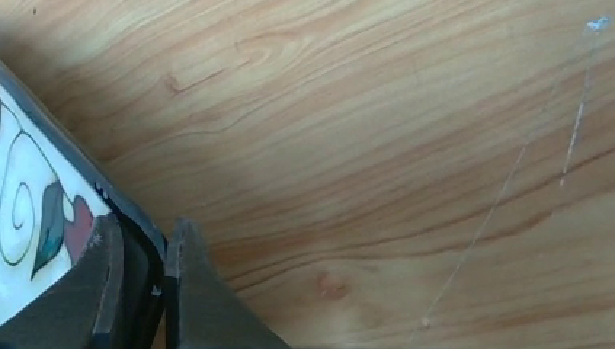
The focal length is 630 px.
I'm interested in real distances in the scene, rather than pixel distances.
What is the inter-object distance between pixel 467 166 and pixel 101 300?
8.9cm

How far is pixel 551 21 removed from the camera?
0.457ft

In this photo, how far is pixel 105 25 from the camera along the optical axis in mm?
219

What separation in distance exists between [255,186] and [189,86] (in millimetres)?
41

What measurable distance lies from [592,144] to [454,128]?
0.089ft

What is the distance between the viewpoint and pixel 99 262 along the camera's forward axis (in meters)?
0.11

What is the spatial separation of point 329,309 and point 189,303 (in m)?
0.08

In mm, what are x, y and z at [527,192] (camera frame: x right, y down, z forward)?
(44, 4, 141)

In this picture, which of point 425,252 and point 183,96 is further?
point 183,96

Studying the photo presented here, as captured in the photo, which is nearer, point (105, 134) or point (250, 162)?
point (250, 162)

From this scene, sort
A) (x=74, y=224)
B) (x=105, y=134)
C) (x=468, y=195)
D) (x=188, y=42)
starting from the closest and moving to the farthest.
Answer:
(x=468, y=195) → (x=74, y=224) → (x=188, y=42) → (x=105, y=134)

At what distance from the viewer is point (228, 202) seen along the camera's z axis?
0.606ft

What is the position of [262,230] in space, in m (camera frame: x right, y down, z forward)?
(-0.013, 0.016, 0.178)

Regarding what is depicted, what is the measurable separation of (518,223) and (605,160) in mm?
20

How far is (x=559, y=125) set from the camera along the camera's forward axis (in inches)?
5.45

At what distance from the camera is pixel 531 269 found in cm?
14.0

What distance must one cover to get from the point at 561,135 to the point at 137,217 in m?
0.09

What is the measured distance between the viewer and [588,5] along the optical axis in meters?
0.14

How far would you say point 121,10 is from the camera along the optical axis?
8.44 inches

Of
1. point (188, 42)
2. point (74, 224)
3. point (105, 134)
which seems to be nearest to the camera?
point (74, 224)

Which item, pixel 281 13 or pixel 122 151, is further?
pixel 122 151

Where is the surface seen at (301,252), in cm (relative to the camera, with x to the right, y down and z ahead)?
(-0.2, 2.1, 17.1)

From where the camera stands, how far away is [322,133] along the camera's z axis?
168 millimetres
